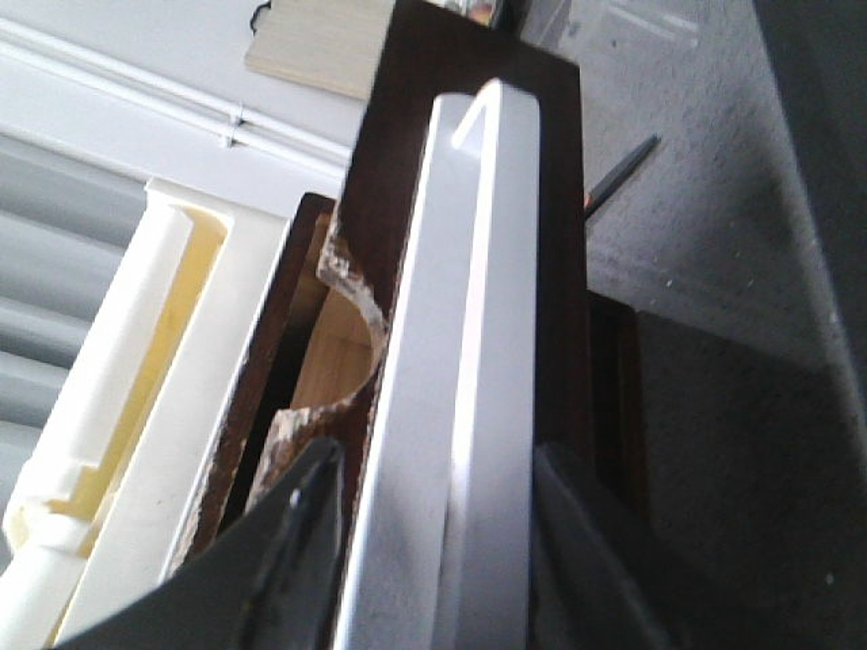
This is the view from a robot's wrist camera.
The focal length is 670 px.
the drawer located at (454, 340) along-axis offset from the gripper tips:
1.3 cm.
